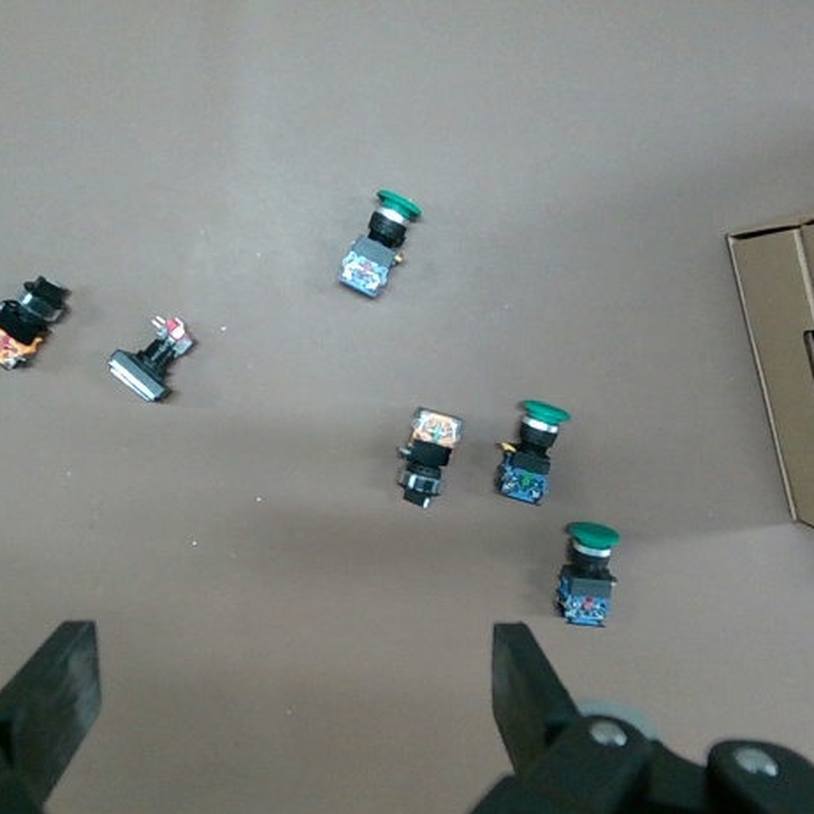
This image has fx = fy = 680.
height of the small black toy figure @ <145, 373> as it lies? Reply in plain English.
It stands 1.1 inches high.
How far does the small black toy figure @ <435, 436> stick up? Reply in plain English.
I'd say 0.8 inches.
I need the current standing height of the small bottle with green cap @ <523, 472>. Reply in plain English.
It's 1.0 inches tall.
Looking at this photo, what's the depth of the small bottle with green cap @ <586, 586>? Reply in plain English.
Roughly 21.0 inches from the viewpoint.
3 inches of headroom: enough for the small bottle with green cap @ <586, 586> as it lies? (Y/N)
Y
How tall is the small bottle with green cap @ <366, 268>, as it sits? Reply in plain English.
It's 1.1 inches tall.
